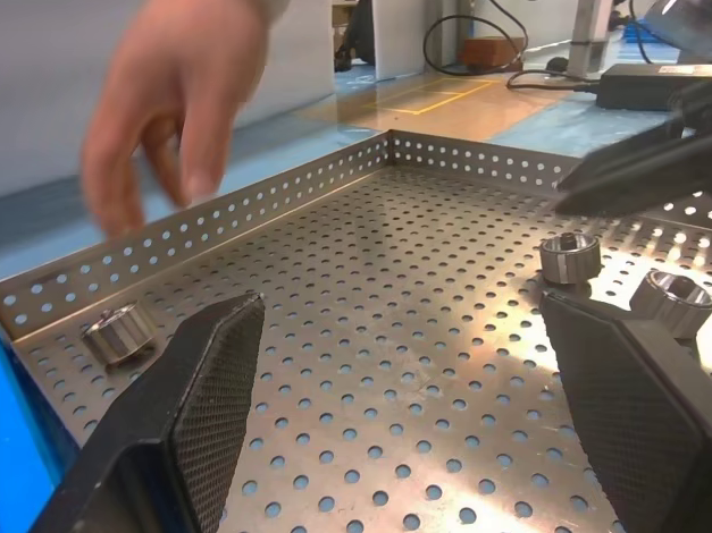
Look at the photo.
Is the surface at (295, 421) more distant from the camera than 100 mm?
Yep.
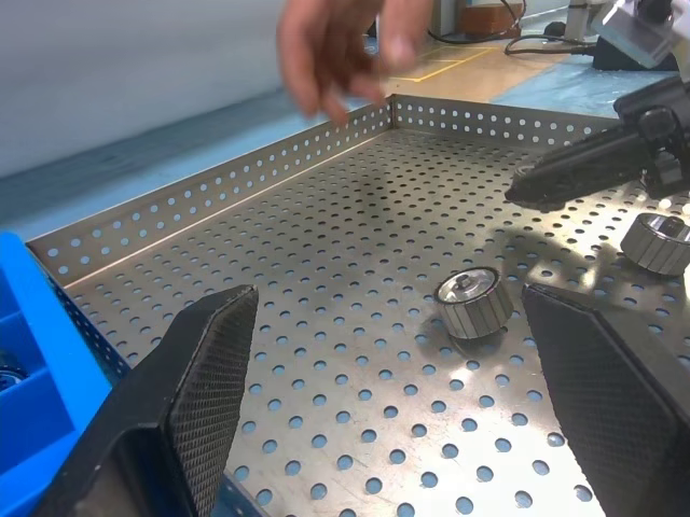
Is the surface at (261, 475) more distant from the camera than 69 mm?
Yep.
